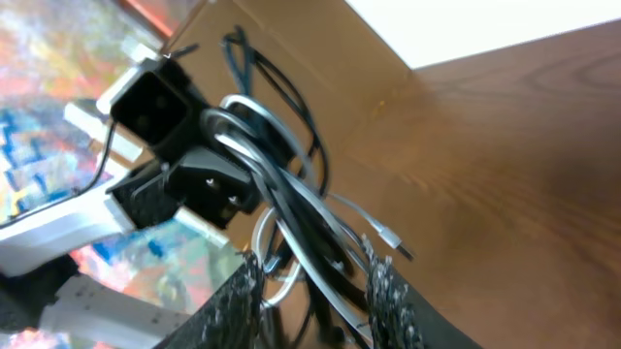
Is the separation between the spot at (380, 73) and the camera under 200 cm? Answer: yes
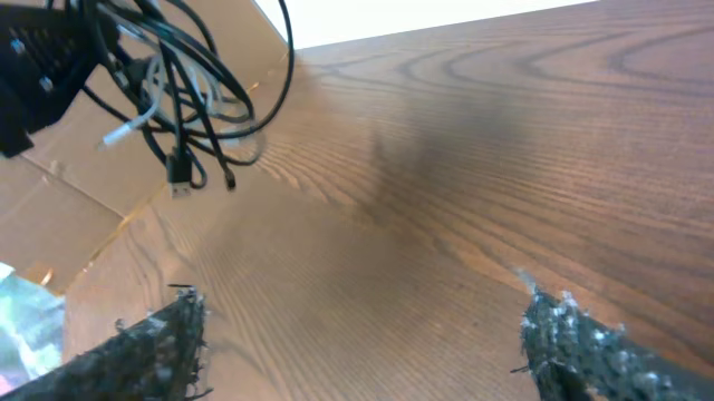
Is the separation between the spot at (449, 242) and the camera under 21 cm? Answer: no
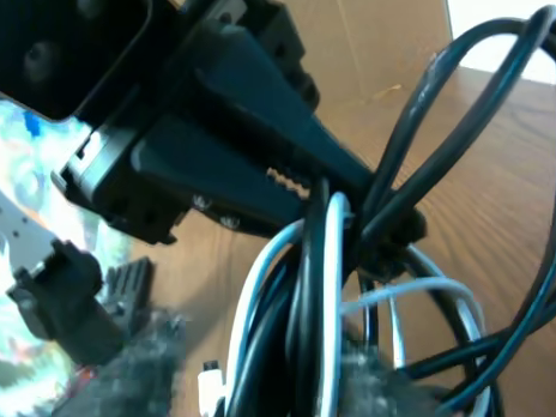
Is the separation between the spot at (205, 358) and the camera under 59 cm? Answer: yes
